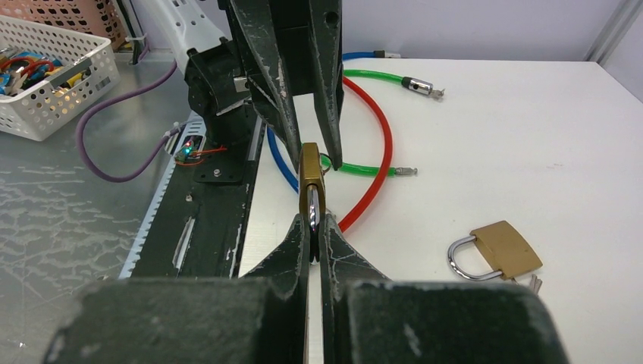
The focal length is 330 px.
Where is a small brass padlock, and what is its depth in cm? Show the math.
Pixel: (509, 255)
Edge pixels: (452, 267), (527, 242)
Size in pixels = sqrt((527 - 452)^2 + (267 - 242)^2) = 79 px
Physical size ≈ 9.6 cm
Depth = focal length * physical size / size in pixels = 330 * 9.6 / 79 = 40.1 cm
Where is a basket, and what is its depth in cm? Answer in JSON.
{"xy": [41, 109], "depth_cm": 49.5}
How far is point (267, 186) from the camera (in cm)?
46.4
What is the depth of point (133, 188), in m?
0.455
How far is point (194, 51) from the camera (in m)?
0.402
